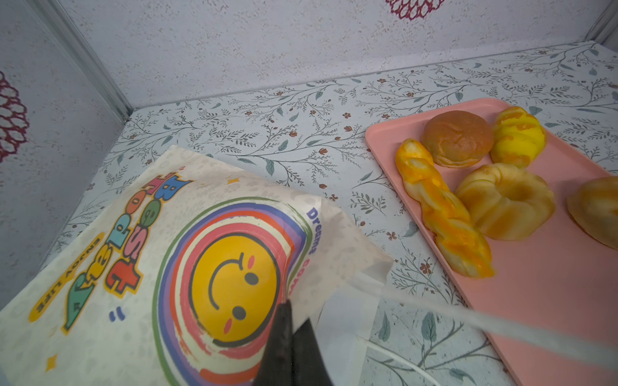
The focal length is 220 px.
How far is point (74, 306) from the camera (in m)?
0.153
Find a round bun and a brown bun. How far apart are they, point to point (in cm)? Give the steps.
Round bun: at (507, 197), depth ≈ 27.1 cm
Brown bun: at (458, 134), depth ≈ 31.3 cm
Difference in the image plane ≈ 8.9 cm
Depth difference = 31.3 - 27.1 = 4.2 cm
Straight-line distance = √(difference in the image plane² + depth difference²) = √(8.9² + 4.2²) = 9.8 cm
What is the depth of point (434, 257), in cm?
26.5
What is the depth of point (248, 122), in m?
0.462
